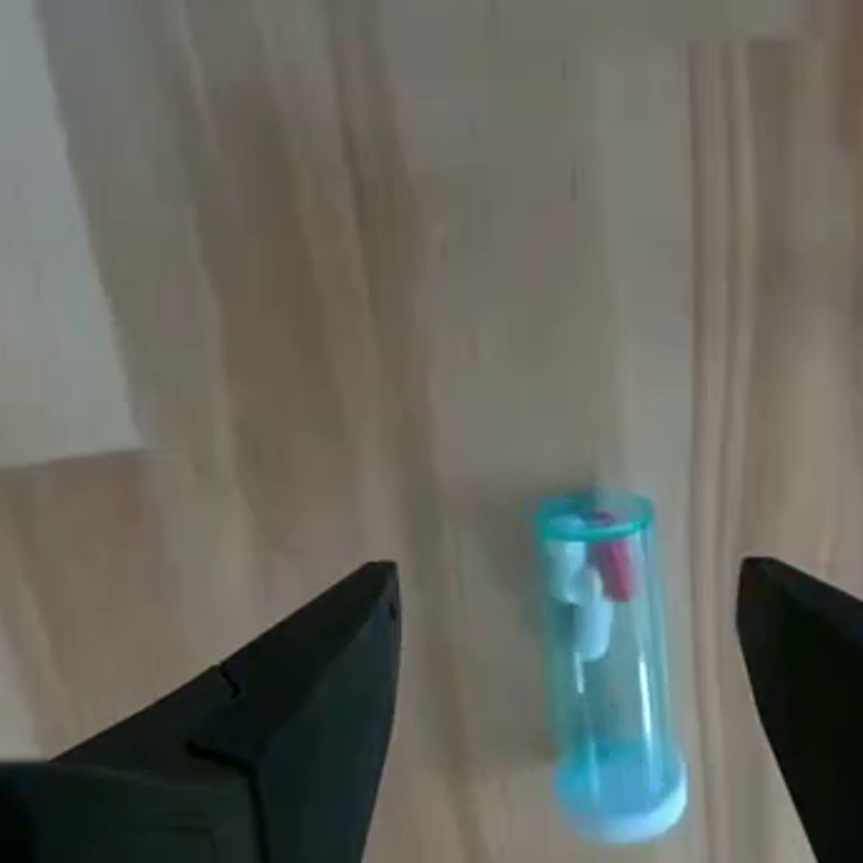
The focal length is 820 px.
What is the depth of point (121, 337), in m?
0.14
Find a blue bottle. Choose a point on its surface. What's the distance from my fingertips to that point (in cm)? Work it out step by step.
Where the fingertips would meet: pixel (585, 590), depth ~ 10.9 cm
Blue bottle: pixel (620, 766), depth ~ 17.2 cm
Ahead = object depth - fingertip depth = 17.2 - 10.9 = 6.3 cm
Right of the fingertips ~ 1.4 cm
Down from the fingertips ~ 4.8 cm
Distance = sqrt(ahead**2 + right**2 + down**2) = sqrt(6.3**2 + 1.4**2 + 4.8**2) = 8.0 cm
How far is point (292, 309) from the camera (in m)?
0.14
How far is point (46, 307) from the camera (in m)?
0.14
